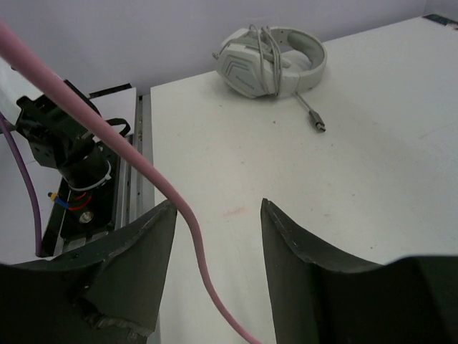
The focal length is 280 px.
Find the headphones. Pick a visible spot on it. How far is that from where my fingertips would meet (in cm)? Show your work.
Where the fingertips would meet: pixel (217, 207), depth ≈ 14.9 cm
Headphones: pixel (252, 64), depth ≈ 46.5 cm
Forward = object depth - fingertip depth = 46.5 - 14.9 = 31.6 cm
Right of the fingertips ≈ 4.4 cm
Down from the fingertips ≈ -20.3 cm
Distance = √(forward² + right² + down²) = √(31.6² + 4.4² + (-20.3)²) = 37.8 cm
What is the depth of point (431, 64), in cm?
51.0
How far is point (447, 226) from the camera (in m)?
0.290
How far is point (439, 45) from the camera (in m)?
0.552
